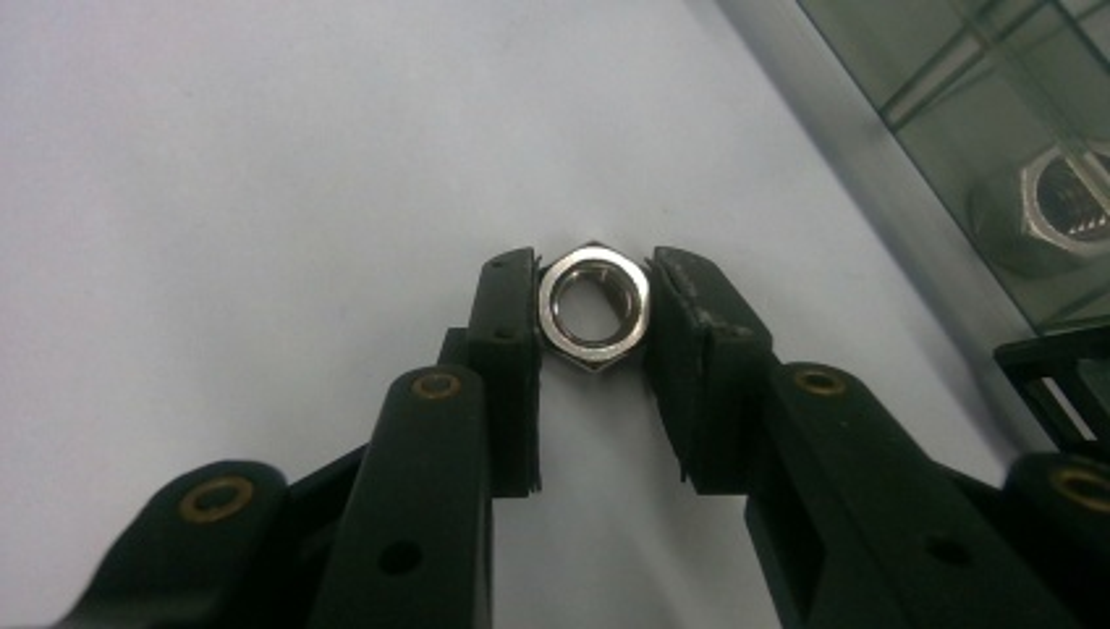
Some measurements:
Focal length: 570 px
To fit around the small shiny metal nut at (x=595, y=266), the fingers should spread 1.9 cm.
In this image, the depth of the small shiny metal nut at (x=595, y=266) is roughly 9.6 cm.
